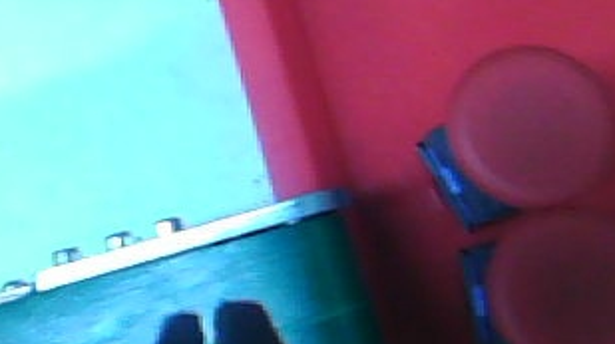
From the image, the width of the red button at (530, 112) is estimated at four centimetres.
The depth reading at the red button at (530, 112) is twenty-three centimetres.
